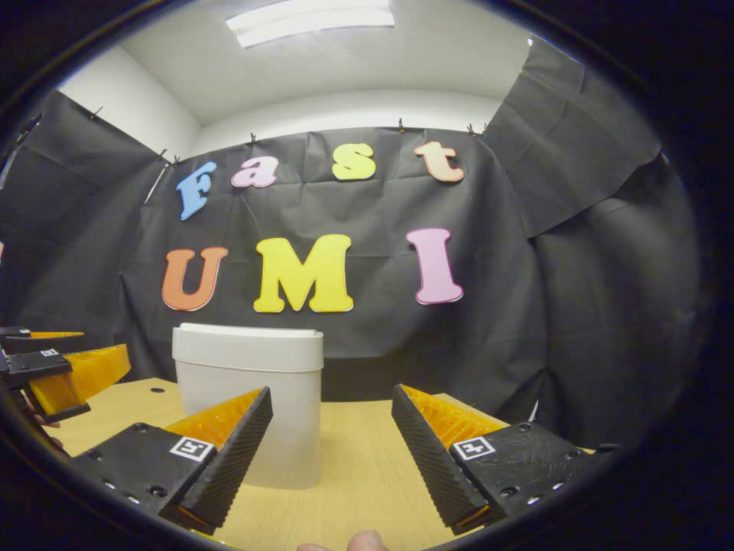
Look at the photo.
Q: Estimate depth: the nearby bin near (290, 400). In centimeters, please. Answer in a sentence.
A: The distance between the lens and the nearby bin near (290, 400) is 23.5cm.
Q: Length of the straight line joining the nearby bin near (290, 400) and pixel (535, 262)? In centimeters, please. Answer in a sentence.
A: The nearby bin near (290, 400) and pixel (535, 262) are 92.8cm apart.
Q: Judge whether pixel (360, 164) lies more than 200cm away from the camera. Answer yes or no.
A: No.
